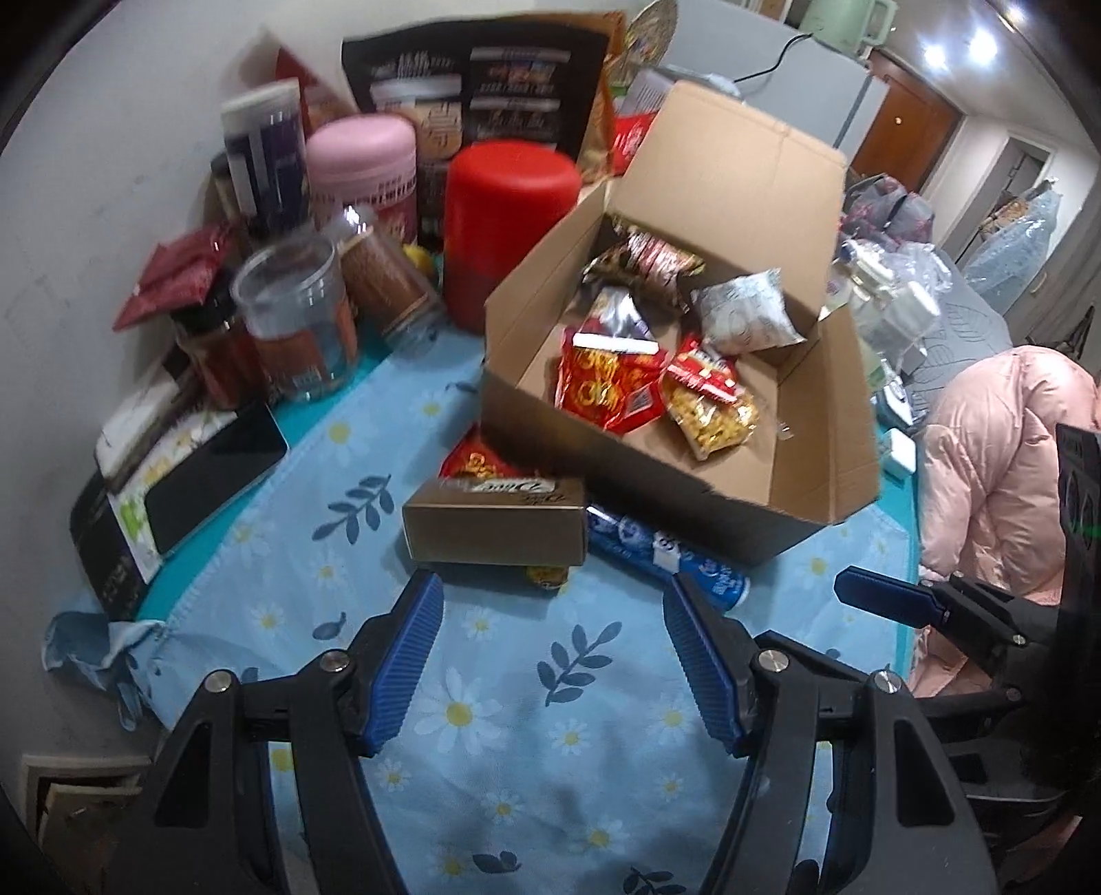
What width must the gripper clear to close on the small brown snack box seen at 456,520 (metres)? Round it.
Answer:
About 0.05 m.
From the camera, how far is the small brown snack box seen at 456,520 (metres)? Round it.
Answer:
About 0.22 m.
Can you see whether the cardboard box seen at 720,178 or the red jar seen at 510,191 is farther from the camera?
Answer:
The cardboard box.
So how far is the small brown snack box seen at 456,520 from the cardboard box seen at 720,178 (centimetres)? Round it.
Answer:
About 40 cm.
